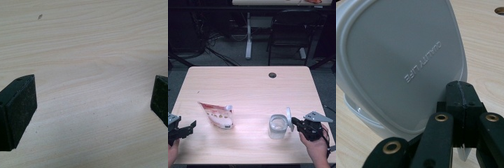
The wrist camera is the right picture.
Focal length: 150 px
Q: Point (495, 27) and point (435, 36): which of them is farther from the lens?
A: That would be point (495, 27).
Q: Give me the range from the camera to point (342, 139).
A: Somewhere near 9.1 inches.
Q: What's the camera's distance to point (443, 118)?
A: 2.9 inches, roughly.
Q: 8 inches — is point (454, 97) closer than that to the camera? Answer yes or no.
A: yes
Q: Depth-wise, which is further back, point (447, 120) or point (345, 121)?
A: point (345, 121)
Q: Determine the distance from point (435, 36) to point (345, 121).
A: 8.4 inches or so.
